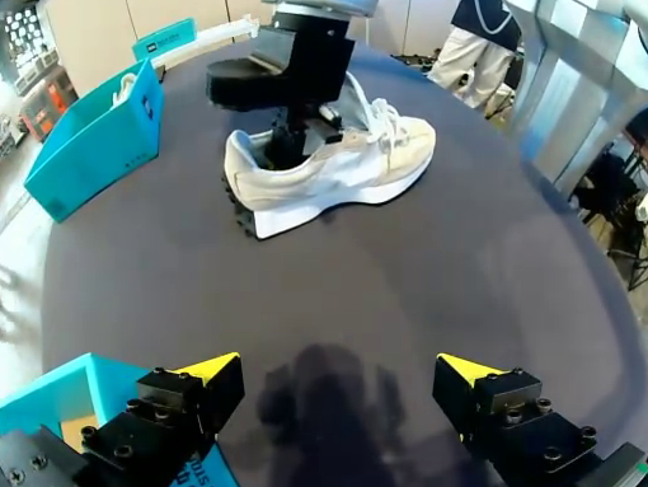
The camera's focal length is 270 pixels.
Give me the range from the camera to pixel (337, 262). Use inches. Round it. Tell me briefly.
The depth is 12 inches.
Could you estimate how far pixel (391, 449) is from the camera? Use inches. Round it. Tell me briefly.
Its depth is about 8 inches.
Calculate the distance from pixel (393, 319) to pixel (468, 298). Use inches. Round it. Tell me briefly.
Straight line: 4 inches.
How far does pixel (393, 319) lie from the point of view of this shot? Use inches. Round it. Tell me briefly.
Pixel (393, 319) sits about 10 inches away.
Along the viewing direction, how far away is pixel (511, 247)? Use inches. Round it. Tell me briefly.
Approximately 12 inches.
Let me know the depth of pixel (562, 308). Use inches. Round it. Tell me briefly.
About 10 inches.
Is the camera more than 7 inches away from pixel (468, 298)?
Yep
